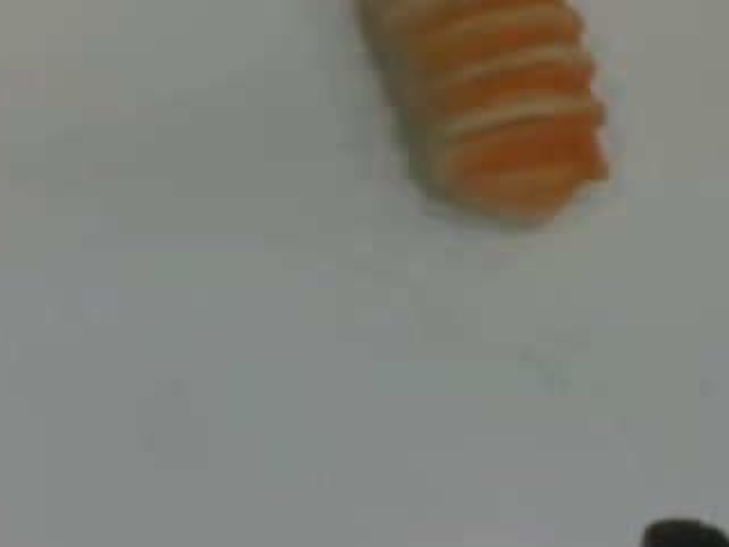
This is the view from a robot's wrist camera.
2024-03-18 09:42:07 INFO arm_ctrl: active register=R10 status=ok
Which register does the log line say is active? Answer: The active register is R10.
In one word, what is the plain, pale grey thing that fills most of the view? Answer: Surface
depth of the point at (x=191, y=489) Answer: 39 centimeters
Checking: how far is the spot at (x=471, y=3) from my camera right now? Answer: 40 centimeters
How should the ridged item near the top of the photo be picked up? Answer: Grip it gently across its sides, since it may be soft and could get squashed.
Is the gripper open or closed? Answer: Can't tell from this view
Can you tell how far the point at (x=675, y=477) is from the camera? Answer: 40 centimeters
